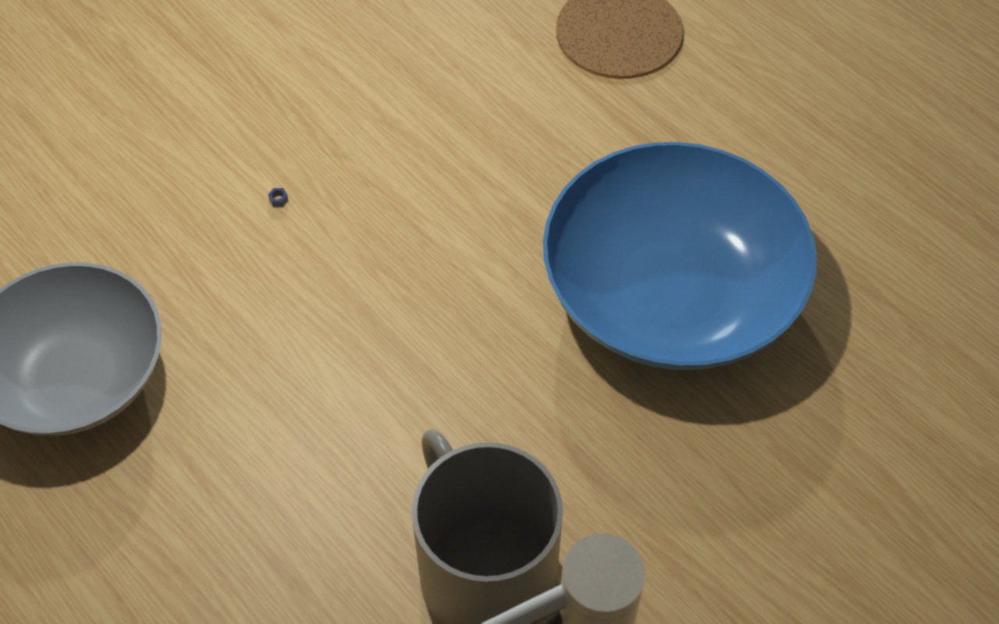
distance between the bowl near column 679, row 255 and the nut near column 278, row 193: 30.4 cm
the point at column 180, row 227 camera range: 103.9 cm
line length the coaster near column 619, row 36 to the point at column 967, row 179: 29.6 cm
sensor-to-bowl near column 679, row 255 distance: 102.0 cm
